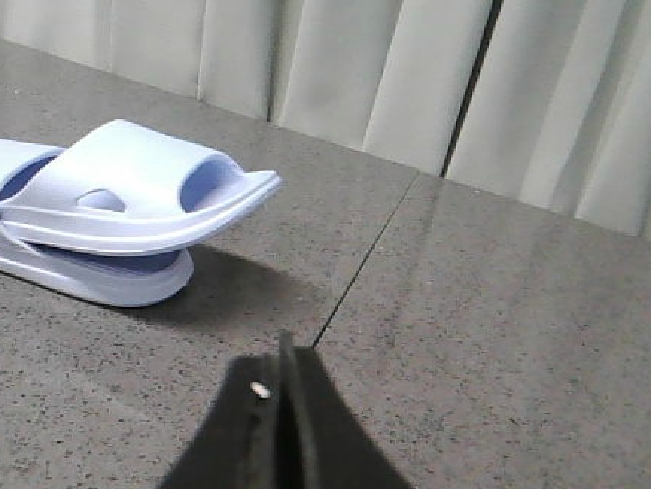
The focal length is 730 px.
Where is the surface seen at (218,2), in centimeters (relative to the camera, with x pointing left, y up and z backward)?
(11.2, 25.3, -75.2)

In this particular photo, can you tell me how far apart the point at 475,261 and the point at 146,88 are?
1.412ft

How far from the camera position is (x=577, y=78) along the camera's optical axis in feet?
2.328

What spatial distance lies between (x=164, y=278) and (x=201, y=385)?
0.259ft

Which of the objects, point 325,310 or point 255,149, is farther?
point 255,149

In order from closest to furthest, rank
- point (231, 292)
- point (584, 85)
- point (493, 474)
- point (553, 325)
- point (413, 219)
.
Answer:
point (493, 474) < point (231, 292) < point (553, 325) < point (413, 219) < point (584, 85)

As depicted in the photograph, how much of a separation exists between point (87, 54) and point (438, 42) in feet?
1.349

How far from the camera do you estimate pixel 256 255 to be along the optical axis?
54.5 centimetres

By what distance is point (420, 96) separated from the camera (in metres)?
0.742

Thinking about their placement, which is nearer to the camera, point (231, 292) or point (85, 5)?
point (231, 292)

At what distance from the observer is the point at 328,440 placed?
0.284 feet

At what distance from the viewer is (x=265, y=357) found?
11.6 cm

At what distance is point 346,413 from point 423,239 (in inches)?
21.57

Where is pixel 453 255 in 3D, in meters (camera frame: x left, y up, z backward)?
(-0.105, -0.009, -0.620)

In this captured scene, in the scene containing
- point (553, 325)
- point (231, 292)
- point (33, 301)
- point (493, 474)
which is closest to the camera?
point (493, 474)

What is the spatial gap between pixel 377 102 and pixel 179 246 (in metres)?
0.409

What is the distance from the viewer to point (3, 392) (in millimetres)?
367

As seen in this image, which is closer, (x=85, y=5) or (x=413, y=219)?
(x=413, y=219)

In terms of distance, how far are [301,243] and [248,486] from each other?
19.71 inches

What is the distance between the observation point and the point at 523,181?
2.501 ft

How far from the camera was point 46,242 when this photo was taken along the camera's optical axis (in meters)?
0.430

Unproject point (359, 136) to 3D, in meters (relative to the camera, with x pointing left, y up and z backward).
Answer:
(-0.037, 0.116, -0.790)

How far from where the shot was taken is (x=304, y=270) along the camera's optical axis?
0.543 metres
